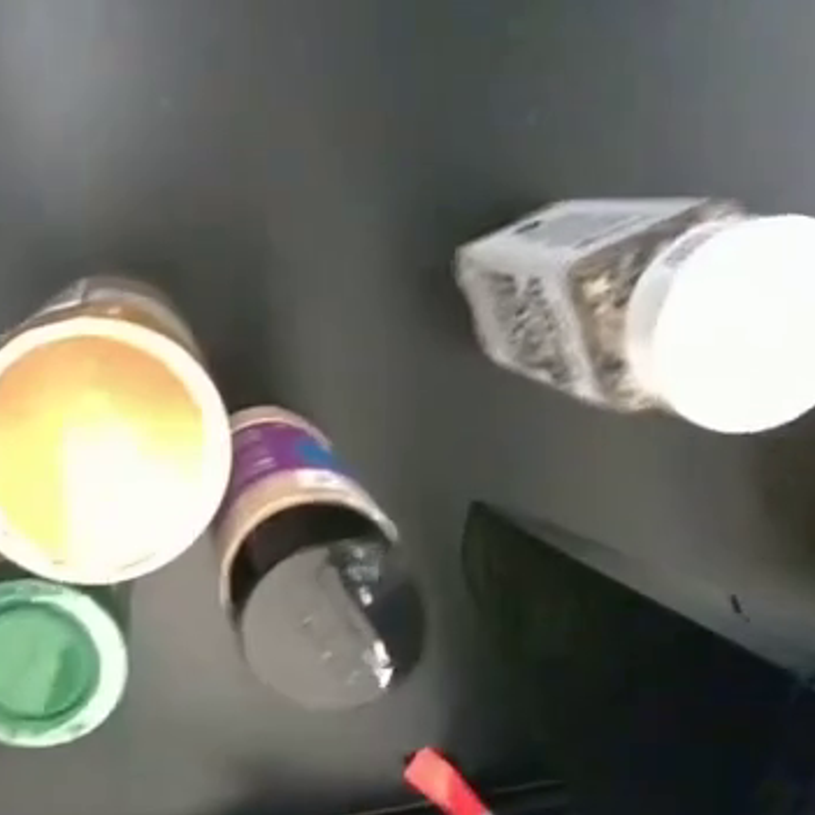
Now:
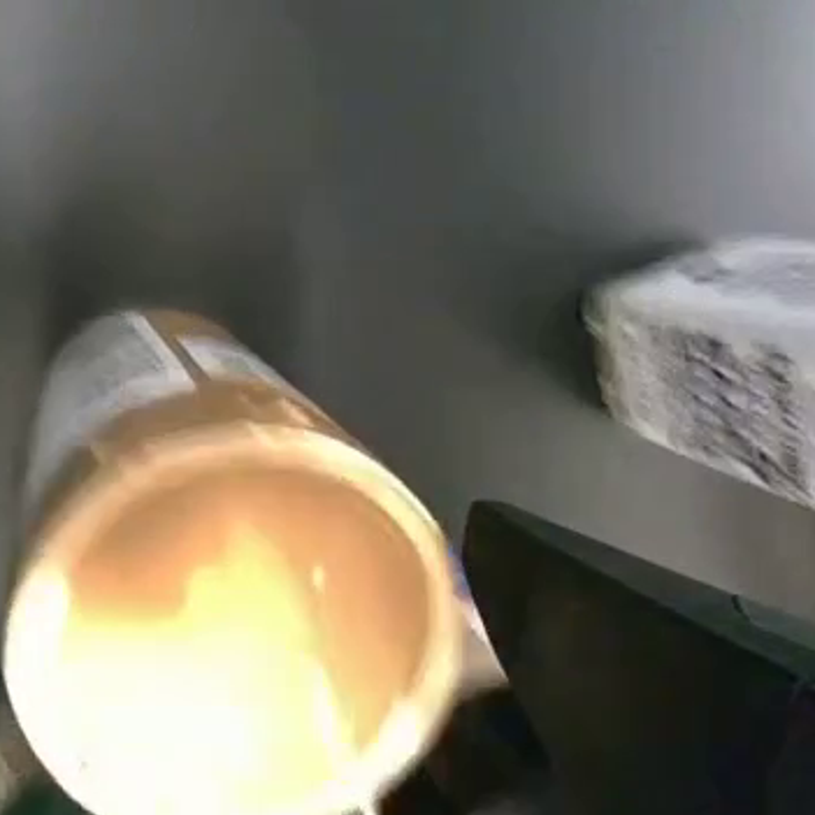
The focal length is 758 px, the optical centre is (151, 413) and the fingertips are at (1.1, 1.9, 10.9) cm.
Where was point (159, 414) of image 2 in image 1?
[52, 324]
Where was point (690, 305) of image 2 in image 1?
[498, 251]
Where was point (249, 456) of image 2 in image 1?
[84, 336]
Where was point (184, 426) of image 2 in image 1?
[59, 326]
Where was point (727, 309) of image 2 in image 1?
[514, 253]
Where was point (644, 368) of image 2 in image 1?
[483, 304]
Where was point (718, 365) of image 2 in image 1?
[514, 296]
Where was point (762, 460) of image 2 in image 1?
[551, 366]
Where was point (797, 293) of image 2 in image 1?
[561, 238]
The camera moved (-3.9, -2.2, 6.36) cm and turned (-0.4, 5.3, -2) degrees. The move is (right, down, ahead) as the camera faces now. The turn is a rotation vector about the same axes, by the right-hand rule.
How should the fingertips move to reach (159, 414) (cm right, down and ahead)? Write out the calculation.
Match in image 1: (52, 324)
Lens distortion: small
Without the rotation = (52, 324) rotated by (0.4, -5.3, 2) degrees = (-17, 312)
Disparity in x = -17 - 159 = -176 px
Pixels from centre = -17 - 151 = -168 px
Depth = (focal length × move right - pixels from centre × move ahead) / disparity = (758 × (-3.9) - (-168) × 6.36) / (-176) = (-2956.2 - (-1068.48)) / (-176) = -1887.72 / (-176) = 10.7 cm
Right of the camera = (x - centre x) × depth / focal length = (159 - 151) × 10.7 / 758 = 0.1 cm
Down from the camera = (y - centre y) × depth / focal length = (414 - 413) × 10.7 / 758 = 0.0 cm
From the fingertips = (right, down, depth) - fingertips = (0.1, 0.0, 10.7) - (1.1, 1.9, 10.9) = (-1.0, -1.9, -0.2) cm
Would the fingertips close on that exact spot? maybe
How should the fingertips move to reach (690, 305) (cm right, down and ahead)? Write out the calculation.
Match in image 1: (498, 251)
Lens distortion: small
Without the rotation = (498, 251) rotated by (0.4, -5.3, 2) degrees = (422, 262)
Disparity in x = 422 - 690 = -268 px
Pixels from centre = 422 - 151 = 271 px
Depth = (focal length × move right - pixels from centre × move ahead) / disparity = (758 × (-3.9) - 271 × 6.36) / (-268) = (-2956.2 - 1723.56) / (-268) = -4679.76 / (-268) = 17.5 cm
Right of the camera ≈ 12.6 cm
Down from the camera ≈ -2.5 cm
From the fingertips = (right, down, depth) - fingertips = (12.6, -2.5, 17.5) - (1.1, 1.9, 10.9) = (11.5, -4.4, 6.6) cm
Would the fingertips close on that exact spot? no
